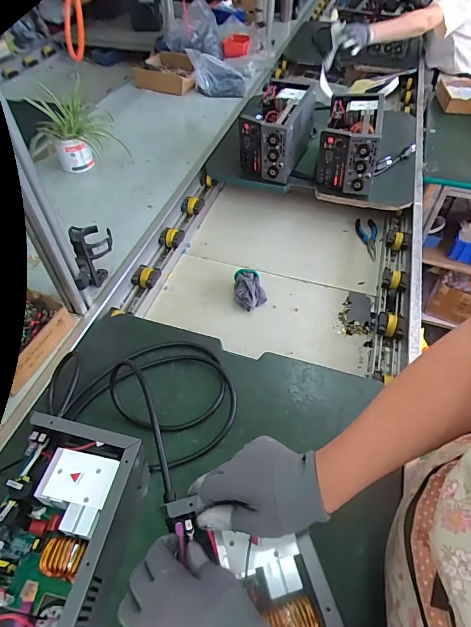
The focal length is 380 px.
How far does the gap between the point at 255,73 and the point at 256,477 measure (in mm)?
1659

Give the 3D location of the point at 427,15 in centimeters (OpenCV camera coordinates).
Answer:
(75.2, -117.1, 150.5)

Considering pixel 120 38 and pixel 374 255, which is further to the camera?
pixel 120 38

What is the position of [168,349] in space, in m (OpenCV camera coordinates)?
(-0.125, 0.066, 0.714)

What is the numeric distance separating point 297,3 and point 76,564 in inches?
108.36

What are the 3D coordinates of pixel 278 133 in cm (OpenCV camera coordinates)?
(10.7, -44.7, 95.0)

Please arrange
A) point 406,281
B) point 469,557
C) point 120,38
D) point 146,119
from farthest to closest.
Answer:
1. point 120,38
2. point 146,119
3. point 406,281
4. point 469,557

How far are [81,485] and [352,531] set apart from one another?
0.350 m

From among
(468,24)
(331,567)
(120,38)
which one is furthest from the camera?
(120,38)

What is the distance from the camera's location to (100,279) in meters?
0.824

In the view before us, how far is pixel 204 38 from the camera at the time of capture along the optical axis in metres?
1.522

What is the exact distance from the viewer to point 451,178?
1104 millimetres

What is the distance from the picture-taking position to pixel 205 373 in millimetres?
679

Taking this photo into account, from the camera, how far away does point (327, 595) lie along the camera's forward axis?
36.3 cm

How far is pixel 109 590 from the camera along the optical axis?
0.475m

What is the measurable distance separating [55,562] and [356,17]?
2.167m

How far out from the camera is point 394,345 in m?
0.791

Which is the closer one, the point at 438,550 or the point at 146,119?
the point at 438,550

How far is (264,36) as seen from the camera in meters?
1.589

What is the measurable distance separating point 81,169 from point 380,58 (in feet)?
4.666

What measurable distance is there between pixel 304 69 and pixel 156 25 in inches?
32.02

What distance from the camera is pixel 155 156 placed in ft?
3.710

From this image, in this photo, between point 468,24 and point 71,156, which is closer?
point 71,156
